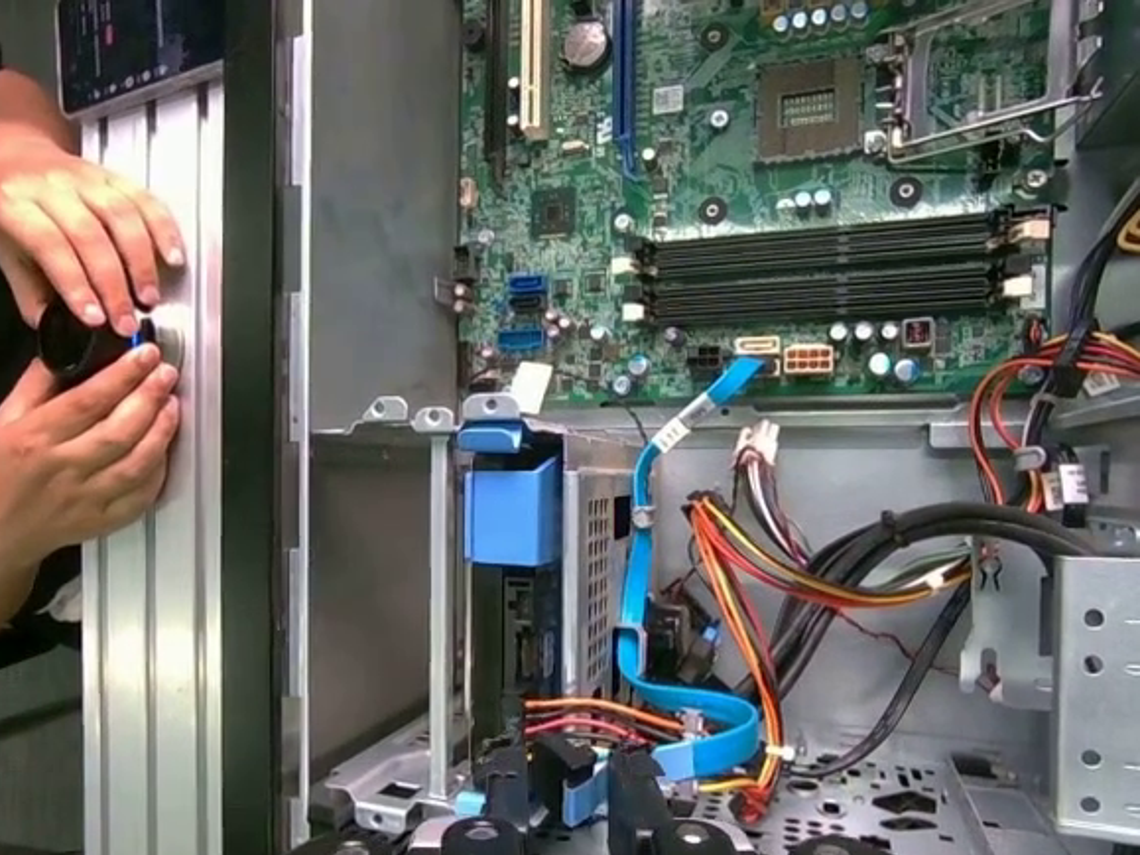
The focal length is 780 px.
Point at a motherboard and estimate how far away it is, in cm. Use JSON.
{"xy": [703, 182], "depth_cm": 33.6}
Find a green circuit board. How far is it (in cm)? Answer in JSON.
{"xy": [721, 64], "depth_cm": 33.3}
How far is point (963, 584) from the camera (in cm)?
30.8
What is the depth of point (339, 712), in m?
0.28
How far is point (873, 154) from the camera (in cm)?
31.1
